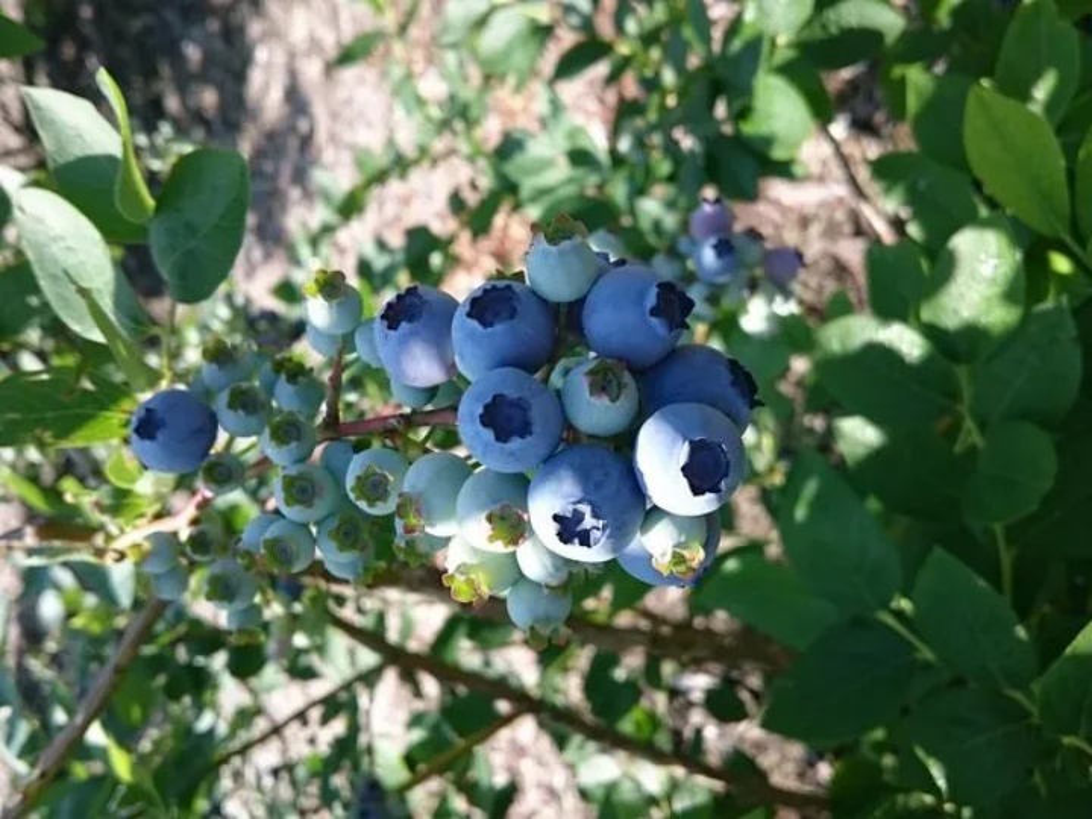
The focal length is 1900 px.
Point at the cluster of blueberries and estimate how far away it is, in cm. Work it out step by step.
Location: (527, 434)
Edge pixels: (149, 466), (754, 389)
Size in pixels = √((754 − 149)² + (466 − 389)²) = 610 px
Physical size ≈ 8.2 cm
Depth = focal length × physical size ÷ size in pixels = 1900 × 8.2 ÷ 610 = 25.5 cm
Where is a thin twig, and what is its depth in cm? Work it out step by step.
Location: (575, 721)
Edge pixels: (334, 625), (821, 807)
Size in pixels = √((821 − 334)² + (807 − 625)²) = 520 px
Physical size ≈ 11.3 cm
Depth = focal length × physical size ÷ size in pixels = 1900 × 11.3 ÷ 520 = 41.3 cm
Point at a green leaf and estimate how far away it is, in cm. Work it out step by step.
Location: (836, 539)
Edge pixels: (793, 464), (878, 608)
Size in pixels = √((878 − 793)² + (608 − 464)²) = 167 px
Physical size ≈ 3.0 cm
Depth = focal length × physical size ÷ size in pixels = 1900 × 3.0 ÷ 167 = 34.1 cm
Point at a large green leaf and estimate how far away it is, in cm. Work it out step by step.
Location: (842, 684)
Edge pixels: (768, 730), (909, 645)
Size in pixels = √((909 − 768)² + (730 − 645)²) = 165 px
Physical size ≈ 2.9 cm
Depth = focal length × physical size ÷ size in pixels = 1900 × 2.9 ÷ 165 = 33.4 cm
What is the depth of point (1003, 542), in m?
0.346
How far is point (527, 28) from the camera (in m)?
0.468
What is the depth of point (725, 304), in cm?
44.1
